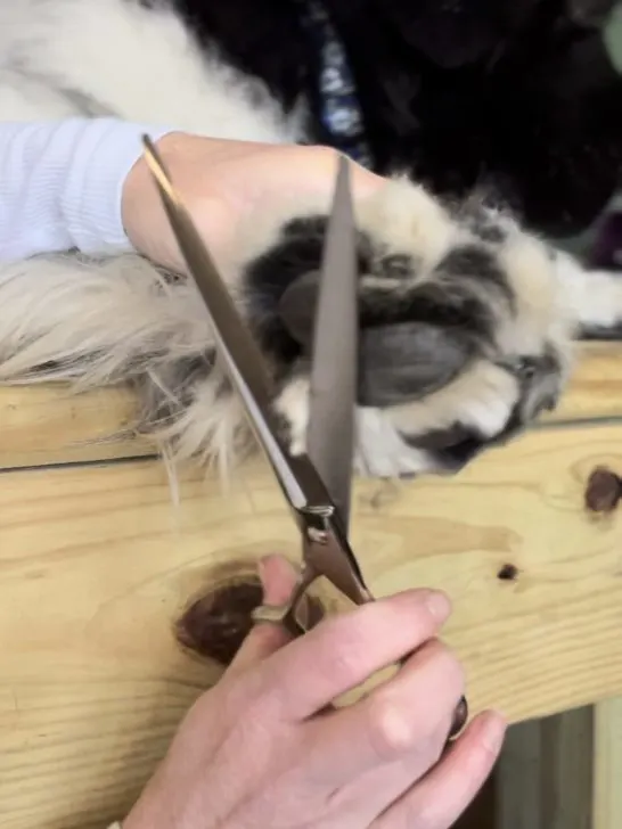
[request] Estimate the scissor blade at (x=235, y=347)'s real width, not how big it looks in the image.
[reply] 11 mm or so.
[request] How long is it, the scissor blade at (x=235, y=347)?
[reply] Looks like 120 mm.
